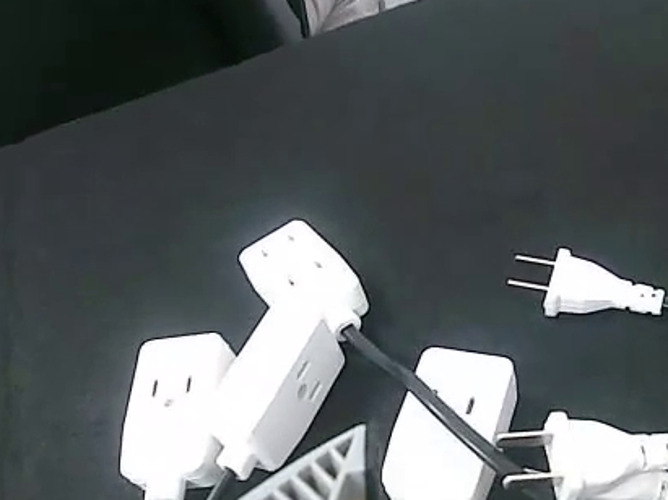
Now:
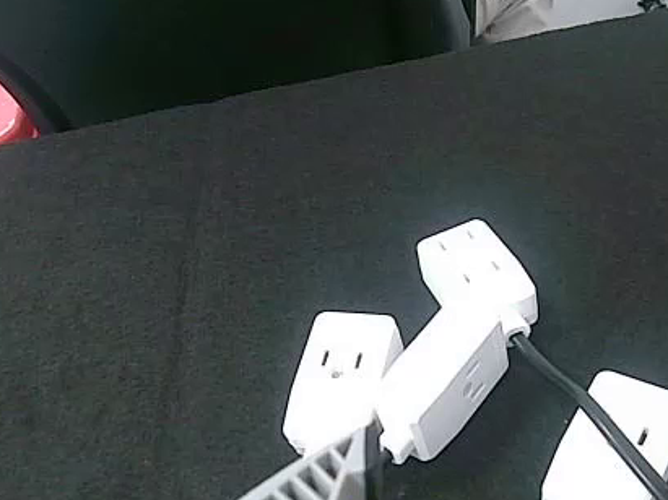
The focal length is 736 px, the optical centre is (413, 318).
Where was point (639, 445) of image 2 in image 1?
[466, 415]
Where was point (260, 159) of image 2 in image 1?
[75, 195]
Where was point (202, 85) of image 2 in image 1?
[22, 125]
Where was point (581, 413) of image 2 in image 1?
[409, 395]
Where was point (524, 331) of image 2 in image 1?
[354, 324]
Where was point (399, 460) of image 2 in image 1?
[243, 476]
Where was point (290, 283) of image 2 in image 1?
[119, 318]
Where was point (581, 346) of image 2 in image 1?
[411, 328]
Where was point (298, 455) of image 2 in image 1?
[144, 493]
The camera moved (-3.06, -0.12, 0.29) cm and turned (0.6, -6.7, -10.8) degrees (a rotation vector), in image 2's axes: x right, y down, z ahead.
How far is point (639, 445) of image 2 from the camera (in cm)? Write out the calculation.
Match in image 1: (466, 415)
Lens distortion: small
Without the rotation = (466, 415) rotated by (-0.6, 6.7, 10.8) degrees = (533, 441)
Shift in x = 533 - 639 = -106 px
Pixels from centre = 533 - 413 = 120 px
Depth = (focal length * move right - pixels from centre * move ahead) / shift = (736 * (-3.06) - 120 * 0.29) / (-106) = (-2252.16 - 34.8) / (-106) = -2286.96 / (-106) = 21.6 cm
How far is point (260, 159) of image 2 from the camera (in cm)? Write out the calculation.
Match in image 1: (75, 195)
Lens distortion: small
Without the rotation = (75, 195) rotated by (-0.6, 6.7, 10.8) degrees = (201, 157)
Shift in x = 201 - 260 = -59 px
Pixels from centre = 201 - 413 = -212 px
Depth = (focal length * move right - pixels from centre * move ahead) / shift = (736 * (-3.06) - (-212) * 0.29) / (-59) = (-2252.16 - (-61.48)) / (-59) = -2190.68 / (-59) = 37.1 cm
